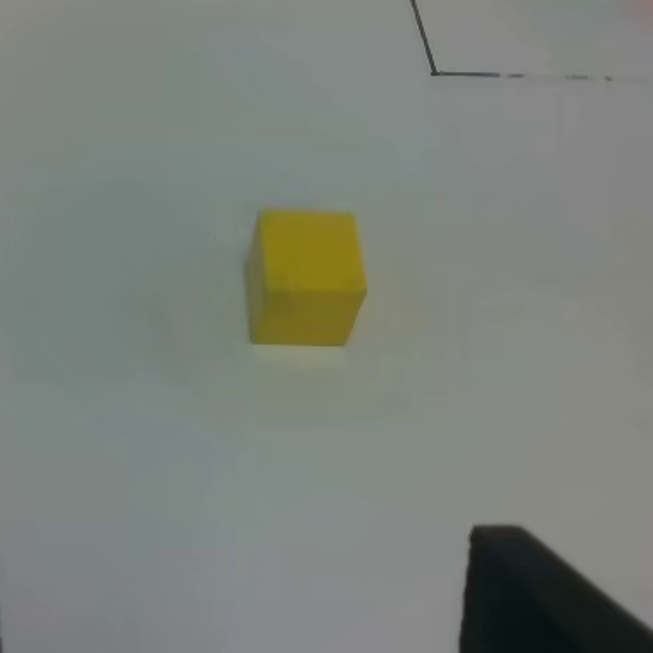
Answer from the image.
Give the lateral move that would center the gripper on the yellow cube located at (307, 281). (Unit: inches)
Right 1.3 inches.
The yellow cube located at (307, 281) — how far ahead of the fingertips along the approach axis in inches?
10.2 inches.
